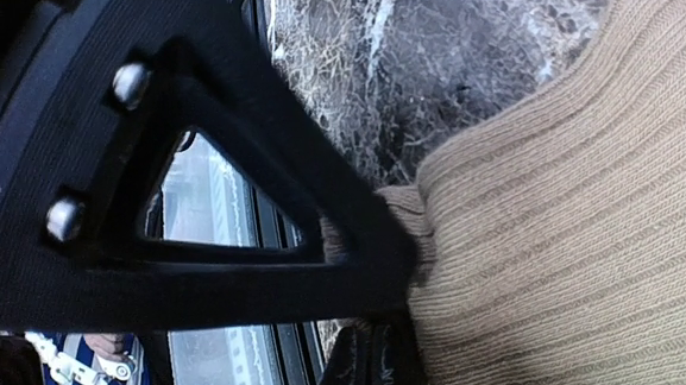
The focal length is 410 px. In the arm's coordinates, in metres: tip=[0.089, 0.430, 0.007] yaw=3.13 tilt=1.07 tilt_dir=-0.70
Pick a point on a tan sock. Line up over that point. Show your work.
Tan sock: pixel (590, 291)
Where the gripper would land: (387, 339)
Error right in the image ≈ 0.053 m
Error up in the image ≈ 0.021 m
Image right, in the arm's axes = (cos(yaw), sin(yaw)) = (cos(3.13), sin(3.13)) = (-1.000, 0.012)
Image up, in the arm's axes = (-sin(yaw), cos(yaw)) = (-0.012, -1.000)
Move = error right × image right + error up × image up = 0.053 × (-1.000, 0.012) + 0.021 × (-0.012, -1.000) = (-0.053, -0.020) m
Goal = tip + move = (0.089, 0.430) + (-0.053, -0.020) = (0.036, 0.410) m
Distance to move = √((-0.053)² + (-0.020)²) = 0.057 m
Already lined up (within 0.02 m)? 0.057 ≥ 0.02, so no
